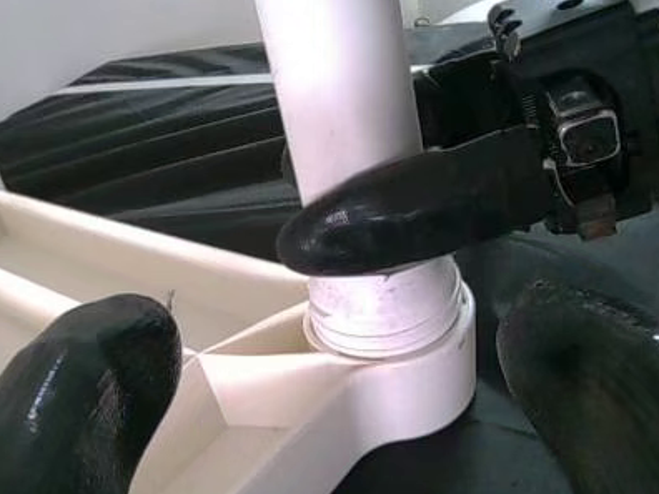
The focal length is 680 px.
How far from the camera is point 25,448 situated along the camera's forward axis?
0.200 feet

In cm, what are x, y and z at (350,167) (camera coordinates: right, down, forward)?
(0.5, -2.1, 18.4)

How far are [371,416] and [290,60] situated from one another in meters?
0.109

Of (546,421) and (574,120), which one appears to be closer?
(546,421)

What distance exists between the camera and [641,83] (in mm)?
155

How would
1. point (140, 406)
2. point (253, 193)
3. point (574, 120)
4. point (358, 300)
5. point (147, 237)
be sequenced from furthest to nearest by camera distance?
point (253, 193), point (147, 237), point (358, 300), point (574, 120), point (140, 406)

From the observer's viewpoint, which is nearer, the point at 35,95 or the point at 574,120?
the point at 574,120

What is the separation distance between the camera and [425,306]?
204mm

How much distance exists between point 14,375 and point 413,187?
114 millimetres

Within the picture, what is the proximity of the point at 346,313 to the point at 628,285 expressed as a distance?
136 mm

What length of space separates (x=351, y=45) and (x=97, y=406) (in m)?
0.129

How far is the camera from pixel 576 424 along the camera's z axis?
8.4 cm

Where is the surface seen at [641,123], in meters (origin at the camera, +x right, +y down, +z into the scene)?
(0.069, -0.027, 0.157)

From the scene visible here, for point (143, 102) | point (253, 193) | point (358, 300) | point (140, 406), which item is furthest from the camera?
point (143, 102)

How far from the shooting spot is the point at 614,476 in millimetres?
76

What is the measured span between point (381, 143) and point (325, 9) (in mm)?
36

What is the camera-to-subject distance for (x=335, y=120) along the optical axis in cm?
18.1

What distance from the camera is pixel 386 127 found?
0.597 ft

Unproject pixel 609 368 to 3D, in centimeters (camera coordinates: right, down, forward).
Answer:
(3.1, 1.4, 7.6)

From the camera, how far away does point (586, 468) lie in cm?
8.1

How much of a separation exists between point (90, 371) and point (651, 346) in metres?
0.059

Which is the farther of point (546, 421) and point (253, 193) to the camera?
point (253, 193)

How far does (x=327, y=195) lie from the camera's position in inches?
7.10
